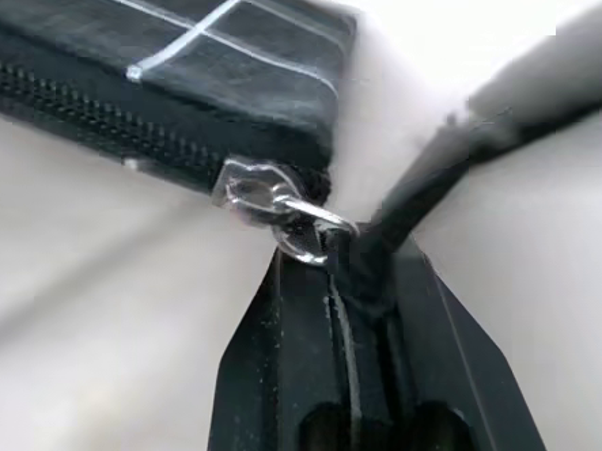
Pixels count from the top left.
Camera-to-metal zipper slider seen at (256, 188) range? Its depth is about 8.2 cm.
The point at (83, 450) is how far from the camera? Roughly 12.0 cm from the viewpoint.
Compare the point at (222, 368) with the point at (132, 150): which one is closer to the camera? Should be the point at (222, 368).
Find the distance between the point at (120, 131) and the camera. 8.4 cm, roughly.
How far is the point at (355, 279) from me, looking through this camera? 7.3 cm, roughly.
Guess how far the point at (351, 376) is from the lens. Close to 6.2 cm.
How far is the point at (355, 279) to the point at (351, 376)? I'd say 1.5 cm.
What distance separates the metal zipper slider seen at (256, 188) from the point at (222, 368)? approx 2.9 cm
